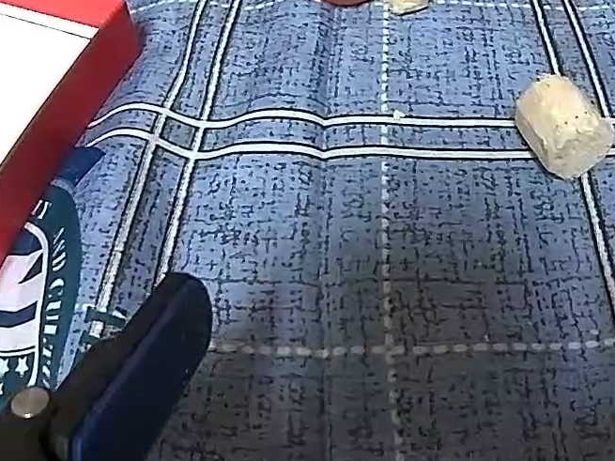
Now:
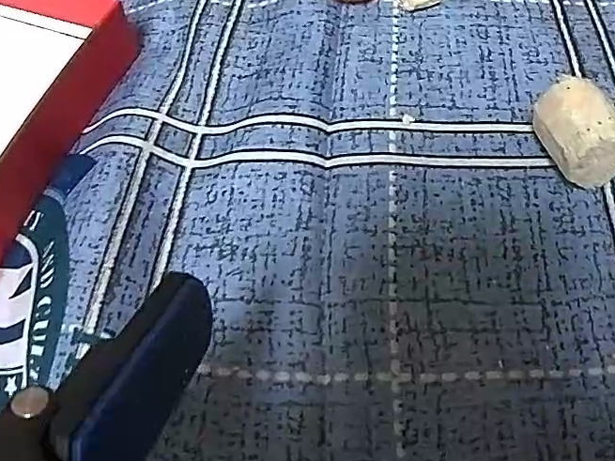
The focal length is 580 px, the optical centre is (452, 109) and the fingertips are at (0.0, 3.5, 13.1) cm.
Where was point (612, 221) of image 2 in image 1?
[589, 208]
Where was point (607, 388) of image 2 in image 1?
[586, 360]
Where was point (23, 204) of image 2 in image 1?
[32, 193]
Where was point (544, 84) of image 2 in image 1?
[525, 83]
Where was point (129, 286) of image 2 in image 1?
[138, 269]
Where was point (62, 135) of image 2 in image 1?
[70, 129]
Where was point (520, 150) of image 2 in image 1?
[503, 143]
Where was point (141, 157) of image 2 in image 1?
[147, 148]
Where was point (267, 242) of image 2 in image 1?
[268, 227]
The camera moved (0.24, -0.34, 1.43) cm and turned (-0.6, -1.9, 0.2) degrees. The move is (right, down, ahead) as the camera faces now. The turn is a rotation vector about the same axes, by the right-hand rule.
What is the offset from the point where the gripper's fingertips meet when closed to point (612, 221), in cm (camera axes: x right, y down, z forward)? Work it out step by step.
Match in image 1: (589, 208)
Lens distortion: small
Without the rotation = (589, 208) rotated by (0.6, 1.9, -0.2) degrees = (610, 202)
Disparity in y = 202 - 221 = -19 px
Pixels from centre = 202 - 109 = 93 px
Depth = (focal length * move down - pixels from centre * move ahead) / disparity = (580 * (-0.34) - 93 * 1.43) / (-19) = (-197.2 - 132.99) / (-19) = -330.19 / (-19) = 17.4 cm
Right of the camera ≈ 5.0 cm
Down from the camera ≈ 3.5 cm
From the fingertips = (right, down, depth) - fingertips = (5.0, 3.5, 17.4) - (0.0, 3.5, 13.1) = (5.0, 0.0, 4.3) cm
If I closed now, would that point be between the fingertips? no
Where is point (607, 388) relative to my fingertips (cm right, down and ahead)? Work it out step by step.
Match in image 1: (586, 360)
Lens distortion: too large to triangulate
Depth ≈ 13.5 cm
Right of the camera ≈ 4.0 cm
Down from the camera ≈ 7.3 cm
From the fingertips = (right, down, depth) - fingertips = (4.0, 7.3, 13.5) - (0.0, 3.5, 13.1) = (4.0, 3.8, 0.4) cm
If I closed now, would that point be between the fingertips? no
